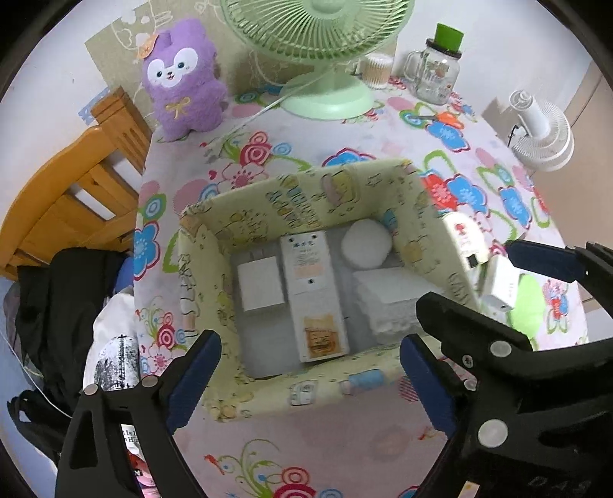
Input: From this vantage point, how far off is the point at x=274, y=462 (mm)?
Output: 183
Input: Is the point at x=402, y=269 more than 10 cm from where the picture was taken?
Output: yes
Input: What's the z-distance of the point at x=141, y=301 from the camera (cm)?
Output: 24.4
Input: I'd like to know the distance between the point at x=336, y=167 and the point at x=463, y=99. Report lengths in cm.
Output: 52.7
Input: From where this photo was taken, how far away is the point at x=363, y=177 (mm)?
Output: 182
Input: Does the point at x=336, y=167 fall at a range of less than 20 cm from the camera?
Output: yes
